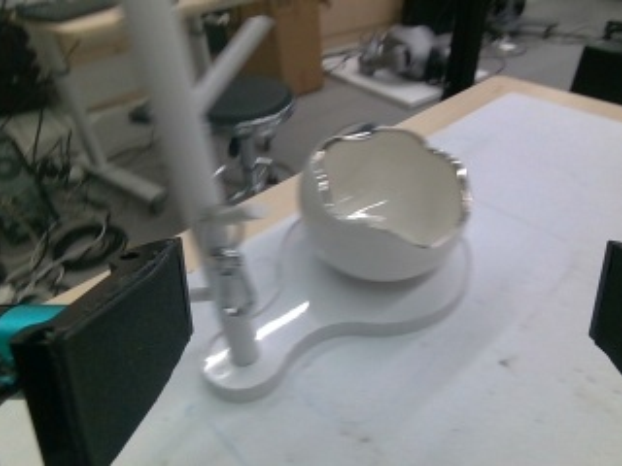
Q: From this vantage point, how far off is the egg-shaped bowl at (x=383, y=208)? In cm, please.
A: About 36.9 cm.
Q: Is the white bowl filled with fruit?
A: No, the white bowl looks empty.
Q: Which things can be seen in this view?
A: There is a white bowl with a jagged silver rim, a white stand with an upright post, a table, a round stool, a cardboard box, cables and black gripper fingers.
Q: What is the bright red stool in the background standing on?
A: The stool is black rather than red, and it stands on the grey floor.
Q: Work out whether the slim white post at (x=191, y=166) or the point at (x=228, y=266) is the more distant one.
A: The point at (x=228, y=266).
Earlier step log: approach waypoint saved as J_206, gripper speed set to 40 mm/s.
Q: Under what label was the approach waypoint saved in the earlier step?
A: The approach waypoint was saved as J_206.
